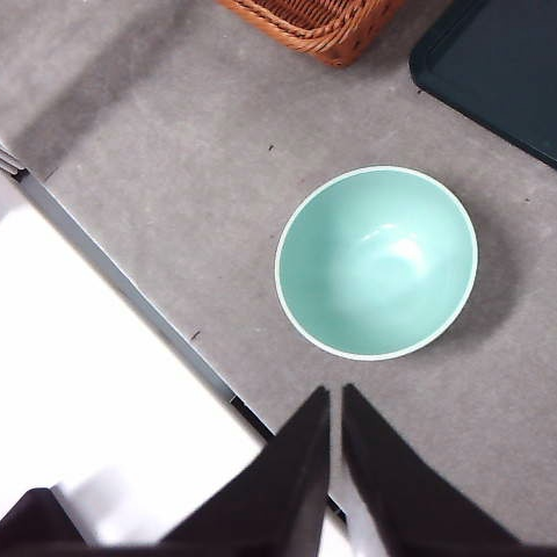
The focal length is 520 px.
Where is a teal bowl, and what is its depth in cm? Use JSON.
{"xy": [376, 260], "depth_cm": 35.7}
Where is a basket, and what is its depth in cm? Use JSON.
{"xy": [332, 29], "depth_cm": 35.9}
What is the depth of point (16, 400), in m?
0.407
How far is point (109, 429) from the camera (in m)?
0.377
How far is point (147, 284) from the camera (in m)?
0.409
